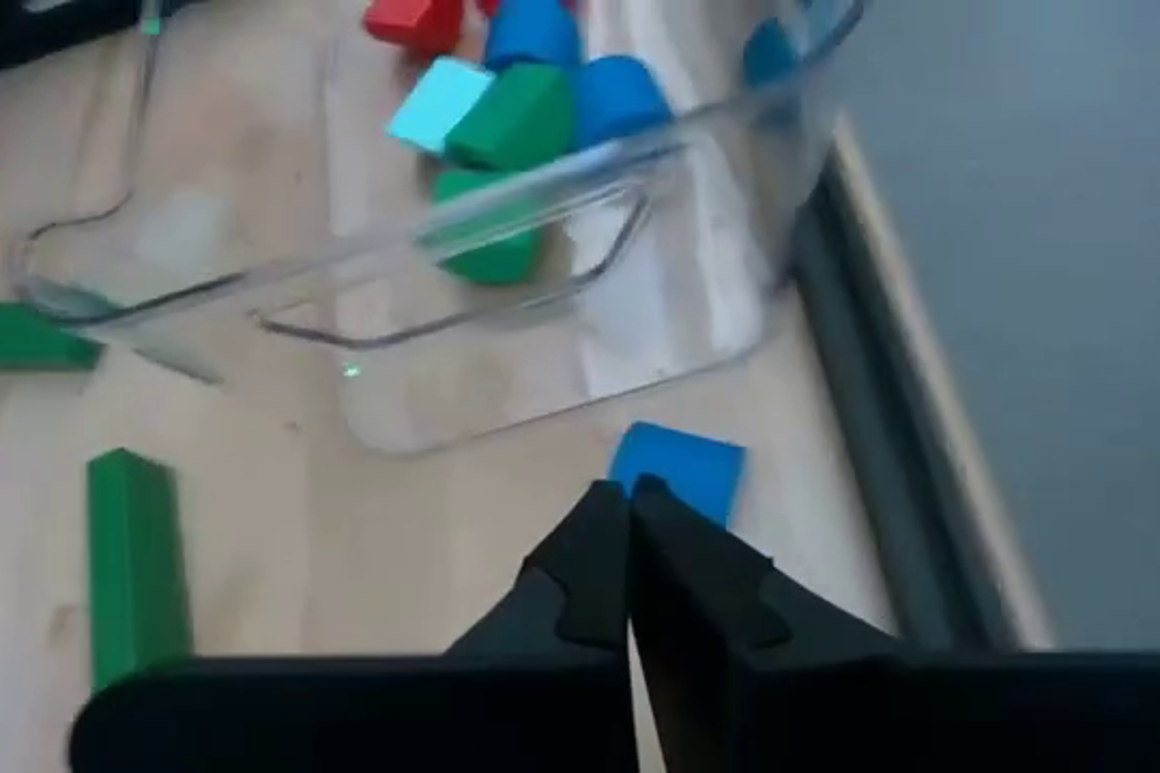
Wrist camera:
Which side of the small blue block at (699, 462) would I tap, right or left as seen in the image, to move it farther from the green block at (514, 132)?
Left
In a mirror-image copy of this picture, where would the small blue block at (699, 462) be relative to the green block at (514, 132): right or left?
Left
